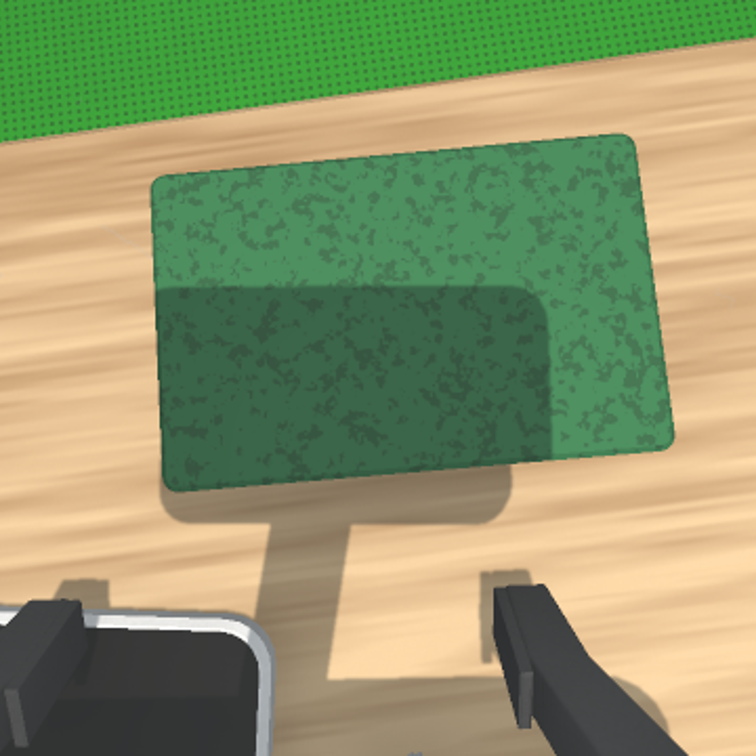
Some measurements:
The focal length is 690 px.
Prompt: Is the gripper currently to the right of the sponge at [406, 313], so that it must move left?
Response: No

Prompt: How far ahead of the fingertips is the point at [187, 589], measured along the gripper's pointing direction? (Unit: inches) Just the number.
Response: 0.6

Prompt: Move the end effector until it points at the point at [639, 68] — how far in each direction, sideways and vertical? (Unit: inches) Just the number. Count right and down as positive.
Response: (+3.0, -4.0)

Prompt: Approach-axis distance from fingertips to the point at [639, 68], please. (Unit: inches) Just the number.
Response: 2.1

